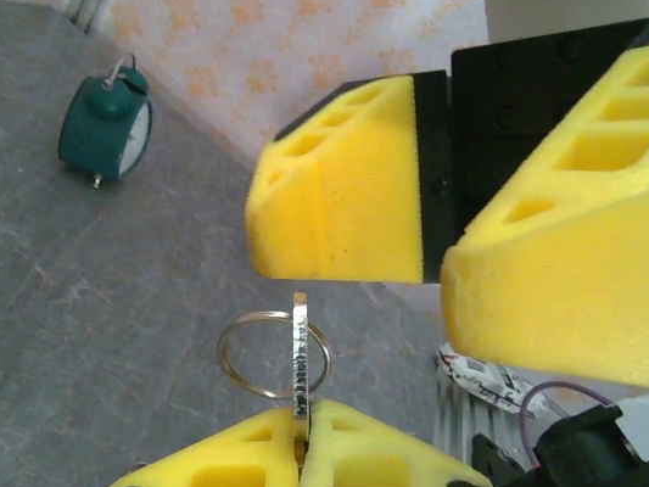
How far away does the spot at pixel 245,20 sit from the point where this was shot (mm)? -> 649 millimeters.
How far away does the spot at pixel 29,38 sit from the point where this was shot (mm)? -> 547 millimeters.
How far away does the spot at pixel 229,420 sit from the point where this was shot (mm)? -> 341 millimeters.
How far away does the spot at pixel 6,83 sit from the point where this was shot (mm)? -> 457 millimeters.
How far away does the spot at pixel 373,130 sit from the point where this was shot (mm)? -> 116 millimeters.
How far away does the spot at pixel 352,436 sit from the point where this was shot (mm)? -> 76 millimeters.
